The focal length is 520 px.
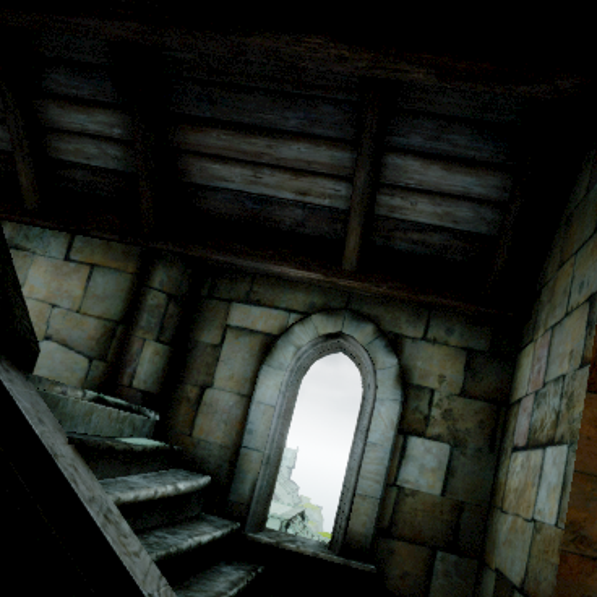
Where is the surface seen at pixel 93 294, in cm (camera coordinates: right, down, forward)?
(-191, 0, 498)

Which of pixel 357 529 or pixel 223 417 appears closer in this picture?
pixel 357 529

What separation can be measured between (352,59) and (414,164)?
2.99ft

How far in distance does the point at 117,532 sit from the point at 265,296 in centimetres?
285

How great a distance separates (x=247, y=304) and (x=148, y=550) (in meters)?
2.66

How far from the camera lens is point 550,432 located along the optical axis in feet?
10.0

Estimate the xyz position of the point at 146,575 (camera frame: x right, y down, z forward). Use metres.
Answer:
(-0.74, 1.36, 2.41)

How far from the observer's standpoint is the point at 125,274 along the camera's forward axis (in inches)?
197

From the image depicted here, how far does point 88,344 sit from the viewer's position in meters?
4.83

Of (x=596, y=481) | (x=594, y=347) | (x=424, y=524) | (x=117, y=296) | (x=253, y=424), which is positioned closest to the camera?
(x=596, y=481)

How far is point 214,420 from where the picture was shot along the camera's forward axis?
4694 mm

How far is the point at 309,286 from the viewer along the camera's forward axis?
4.99 meters

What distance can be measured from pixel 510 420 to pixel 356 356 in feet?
4.81

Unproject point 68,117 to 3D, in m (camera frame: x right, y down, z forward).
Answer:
(-1.99, -1.52, 4.89)

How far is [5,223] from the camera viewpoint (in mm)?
5359

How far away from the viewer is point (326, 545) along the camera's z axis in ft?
14.7

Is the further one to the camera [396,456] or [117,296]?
[117,296]

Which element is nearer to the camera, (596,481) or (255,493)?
(596,481)

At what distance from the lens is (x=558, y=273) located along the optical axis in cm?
378

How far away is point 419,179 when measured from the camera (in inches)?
168

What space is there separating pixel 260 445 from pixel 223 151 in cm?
255

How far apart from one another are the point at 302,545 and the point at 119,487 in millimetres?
1878

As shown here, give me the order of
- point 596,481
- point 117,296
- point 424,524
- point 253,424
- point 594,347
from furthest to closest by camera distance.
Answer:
point 117,296
point 253,424
point 424,524
point 594,347
point 596,481
